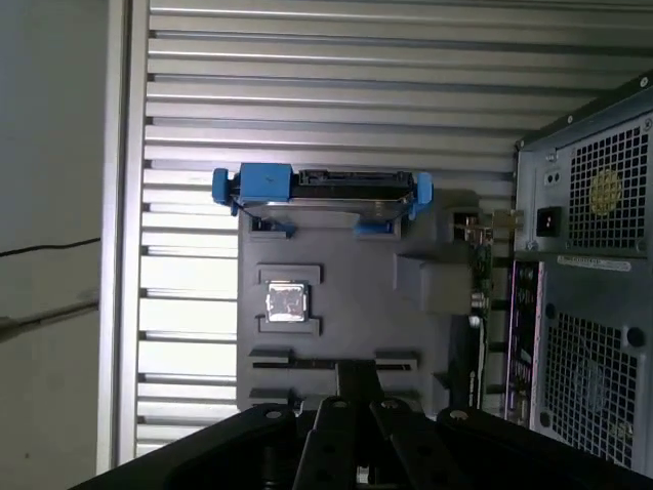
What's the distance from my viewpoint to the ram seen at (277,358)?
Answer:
34.1cm
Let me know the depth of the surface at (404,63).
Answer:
37.0cm
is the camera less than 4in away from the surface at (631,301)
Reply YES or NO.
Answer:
NO
